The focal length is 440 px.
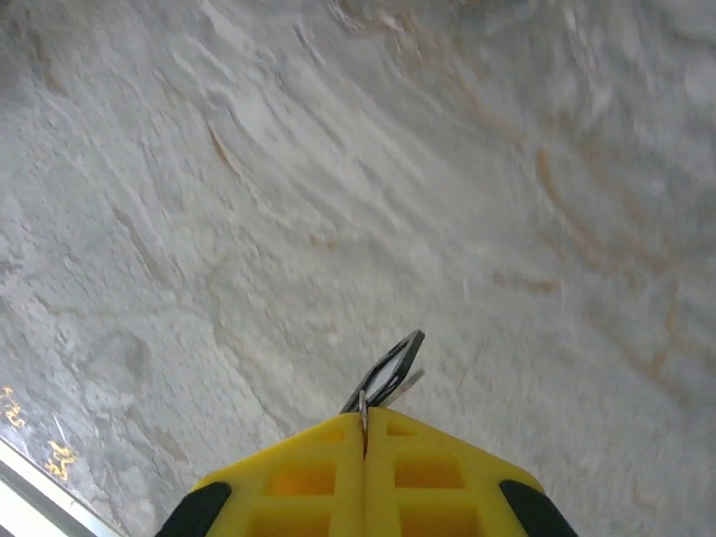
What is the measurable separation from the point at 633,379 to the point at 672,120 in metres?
0.093

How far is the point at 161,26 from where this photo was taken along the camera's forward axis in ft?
0.623

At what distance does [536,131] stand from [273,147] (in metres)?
0.103

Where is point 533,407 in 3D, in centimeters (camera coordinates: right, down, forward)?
(6.6, 5.3, 16.5)

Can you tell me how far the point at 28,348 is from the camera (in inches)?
8.32

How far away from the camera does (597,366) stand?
15.9 cm

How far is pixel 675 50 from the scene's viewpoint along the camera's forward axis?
0.150 metres

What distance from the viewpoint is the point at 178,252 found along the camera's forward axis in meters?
0.193

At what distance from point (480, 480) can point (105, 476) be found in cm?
20.9

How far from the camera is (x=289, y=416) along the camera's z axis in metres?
0.185

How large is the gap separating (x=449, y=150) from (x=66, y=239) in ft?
0.589

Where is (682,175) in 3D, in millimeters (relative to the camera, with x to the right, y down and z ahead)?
(113, -33, 151)

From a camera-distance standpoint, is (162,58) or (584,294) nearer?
(584,294)

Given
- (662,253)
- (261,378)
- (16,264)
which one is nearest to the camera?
(662,253)

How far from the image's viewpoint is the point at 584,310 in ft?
0.524

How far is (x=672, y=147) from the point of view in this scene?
5.97 inches

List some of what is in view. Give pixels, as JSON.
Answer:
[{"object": "keys", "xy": [386, 375]}]

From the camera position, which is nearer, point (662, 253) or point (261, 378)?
point (662, 253)
